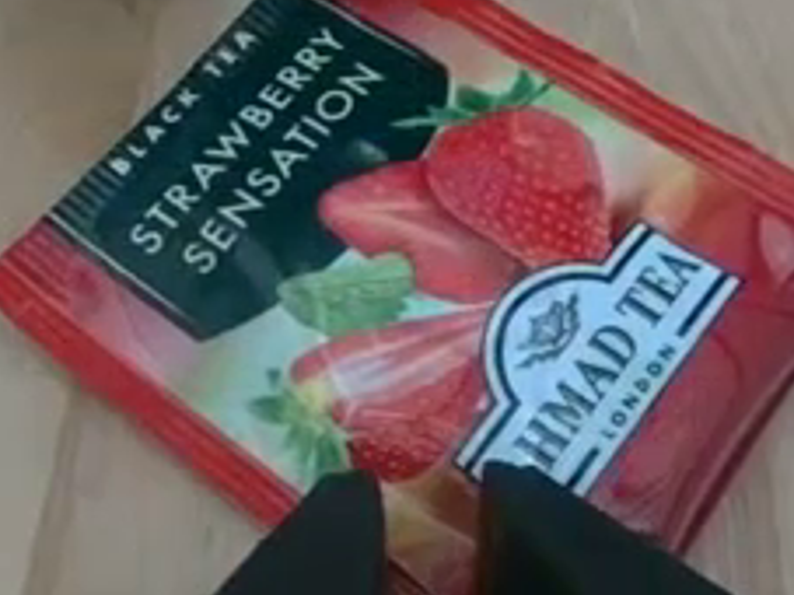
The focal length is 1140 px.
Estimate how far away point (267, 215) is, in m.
0.12
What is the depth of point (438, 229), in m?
0.12
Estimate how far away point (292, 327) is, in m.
0.11
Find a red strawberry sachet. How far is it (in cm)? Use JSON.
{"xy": [417, 264], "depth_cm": 11.5}
